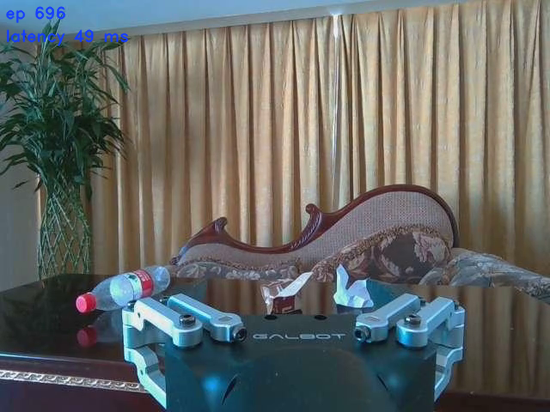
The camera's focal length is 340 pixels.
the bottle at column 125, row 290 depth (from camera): 0.66 m.
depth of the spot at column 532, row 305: 0.64 m.
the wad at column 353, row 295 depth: 0.64 m.
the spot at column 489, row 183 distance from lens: 2.37 m.
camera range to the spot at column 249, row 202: 2.62 m.
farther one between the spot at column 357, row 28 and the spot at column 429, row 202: The spot at column 357, row 28.
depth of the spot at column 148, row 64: 2.72 m.
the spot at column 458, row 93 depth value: 2.38 m.
